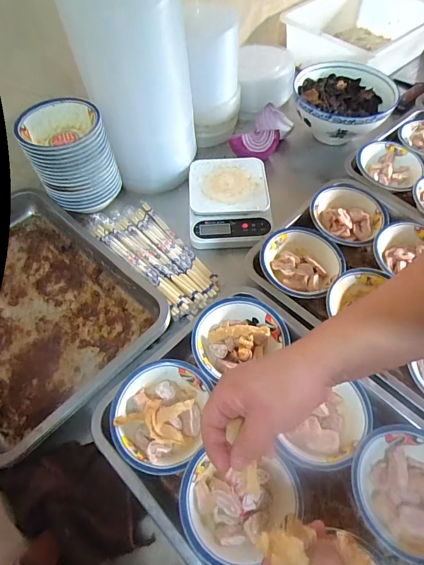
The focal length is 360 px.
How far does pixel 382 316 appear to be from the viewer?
0.973ft

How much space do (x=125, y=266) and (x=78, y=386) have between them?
0.184m

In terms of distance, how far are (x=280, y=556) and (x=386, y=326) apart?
0.195 meters

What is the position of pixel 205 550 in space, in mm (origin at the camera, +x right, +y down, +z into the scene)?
(-7, 267, 357)

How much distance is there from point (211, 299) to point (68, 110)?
1.254ft

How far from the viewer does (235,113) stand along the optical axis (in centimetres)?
73.4

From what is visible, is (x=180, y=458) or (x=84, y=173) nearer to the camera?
(x=180, y=458)

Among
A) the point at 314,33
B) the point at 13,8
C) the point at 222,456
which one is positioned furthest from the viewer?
the point at 314,33

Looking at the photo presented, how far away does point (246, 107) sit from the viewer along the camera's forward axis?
81.3cm

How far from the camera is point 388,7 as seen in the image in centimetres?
93.3

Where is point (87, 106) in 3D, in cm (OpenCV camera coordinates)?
(-19.8, -28.1, 57.2)

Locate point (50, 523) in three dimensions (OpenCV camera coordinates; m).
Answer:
(-0.164, 0.245, 0.364)

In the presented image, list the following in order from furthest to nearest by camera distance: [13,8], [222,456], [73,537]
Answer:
[13,8], [73,537], [222,456]

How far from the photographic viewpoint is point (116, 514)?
0.385 meters

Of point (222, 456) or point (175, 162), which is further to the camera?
point (175, 162)

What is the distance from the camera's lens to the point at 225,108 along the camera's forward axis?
2.344 feet

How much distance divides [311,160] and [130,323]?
0.514 m

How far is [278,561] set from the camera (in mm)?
268

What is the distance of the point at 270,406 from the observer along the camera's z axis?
0.302 m

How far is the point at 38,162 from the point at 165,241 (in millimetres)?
229

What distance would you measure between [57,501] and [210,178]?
53.2 centimetres

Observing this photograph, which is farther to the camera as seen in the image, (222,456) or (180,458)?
(180,458)

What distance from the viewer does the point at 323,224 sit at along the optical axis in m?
0.622
